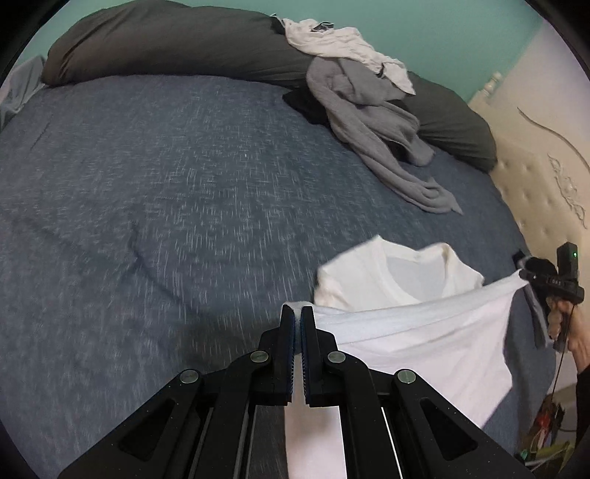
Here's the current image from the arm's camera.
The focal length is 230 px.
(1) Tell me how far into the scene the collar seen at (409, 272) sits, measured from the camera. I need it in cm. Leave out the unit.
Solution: 29.0
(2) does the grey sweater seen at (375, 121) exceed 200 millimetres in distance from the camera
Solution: yes
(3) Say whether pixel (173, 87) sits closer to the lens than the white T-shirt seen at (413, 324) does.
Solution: no
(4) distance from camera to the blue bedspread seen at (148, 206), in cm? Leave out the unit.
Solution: 20.1
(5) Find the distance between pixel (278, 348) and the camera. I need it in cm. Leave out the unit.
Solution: 7.9
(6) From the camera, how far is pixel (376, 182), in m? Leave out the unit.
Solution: 0.386
